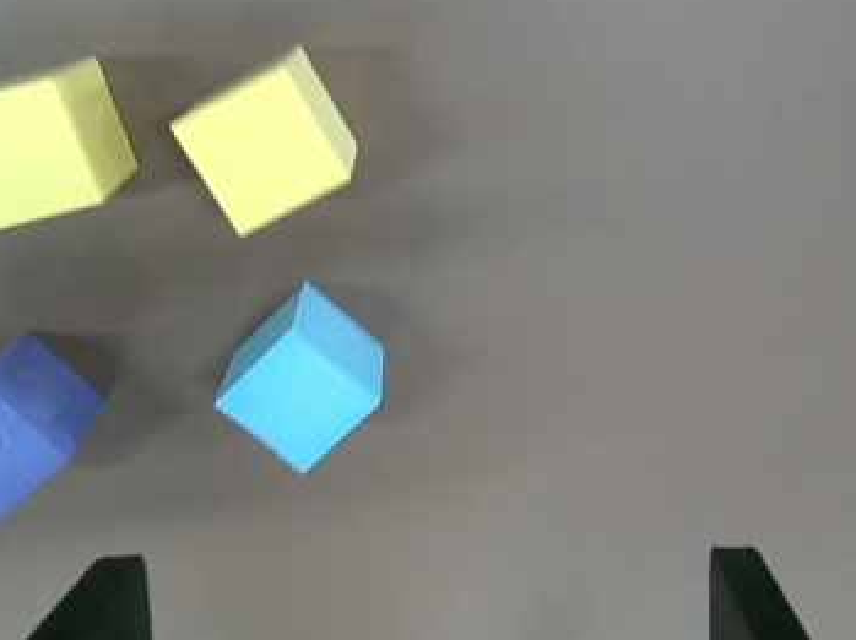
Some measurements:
How far to the left or right of where the gripper is pointing is the light blue block at 305,378 (centimeters)? Roughly is fine. Spell it out. Left eight centimetres
How far ahead of the fingertips is the light blue block at 305,378, measured along the gripper's pointing direction (centimeters)? Roughly is fine. Spell it out. Thirty-one centimetres
